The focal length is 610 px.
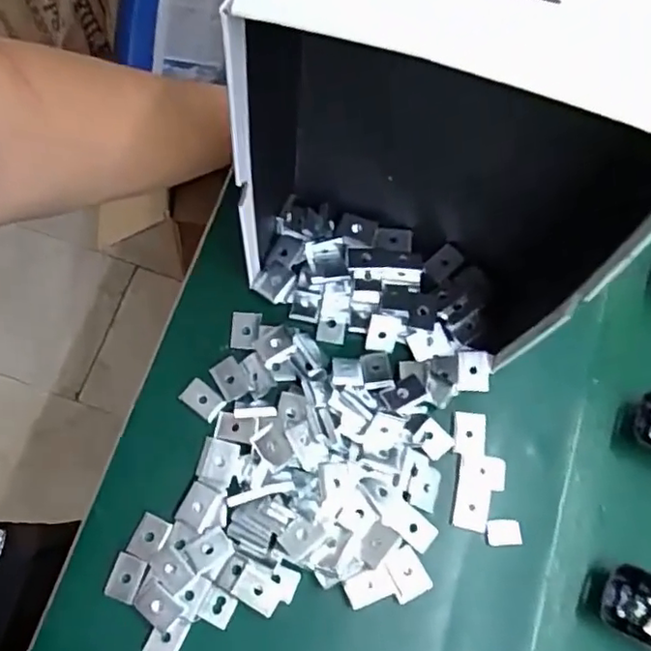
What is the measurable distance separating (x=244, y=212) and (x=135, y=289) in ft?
2.882

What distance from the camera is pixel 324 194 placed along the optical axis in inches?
18.15

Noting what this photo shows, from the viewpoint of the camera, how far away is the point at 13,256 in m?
1.105

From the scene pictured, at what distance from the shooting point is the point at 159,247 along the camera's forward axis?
3.858 feet

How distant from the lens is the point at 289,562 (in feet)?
1.255

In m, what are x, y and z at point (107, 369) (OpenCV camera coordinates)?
(-0.421, 0.085, 1.132)

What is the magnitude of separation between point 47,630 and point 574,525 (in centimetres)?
37.0

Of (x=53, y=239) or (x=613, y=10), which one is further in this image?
(x=53, y=239)

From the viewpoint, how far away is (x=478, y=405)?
1.428 feet

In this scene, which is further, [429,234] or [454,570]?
[429,234]

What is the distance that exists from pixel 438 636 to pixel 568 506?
126 mm

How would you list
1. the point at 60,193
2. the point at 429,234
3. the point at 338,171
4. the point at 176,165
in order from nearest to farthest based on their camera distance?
the point at 60,193
the point at 176,165
the point at 338,171
the point at 429,234

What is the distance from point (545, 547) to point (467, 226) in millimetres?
231

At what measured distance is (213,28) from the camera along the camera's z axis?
1.021 m

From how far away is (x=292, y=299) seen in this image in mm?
451

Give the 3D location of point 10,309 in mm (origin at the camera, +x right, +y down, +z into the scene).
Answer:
(-597, -30, 1100)

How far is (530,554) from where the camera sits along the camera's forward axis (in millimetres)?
412

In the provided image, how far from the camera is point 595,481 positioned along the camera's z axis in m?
0.433

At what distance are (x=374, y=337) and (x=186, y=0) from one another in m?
0.771

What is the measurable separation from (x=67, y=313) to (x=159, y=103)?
0.862 metres

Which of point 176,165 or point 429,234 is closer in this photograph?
point 176,165

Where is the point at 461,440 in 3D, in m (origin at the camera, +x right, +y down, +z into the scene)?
(0.091, 0.080, 0.424)

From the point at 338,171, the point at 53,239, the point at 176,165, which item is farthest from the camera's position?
the point at 53,239
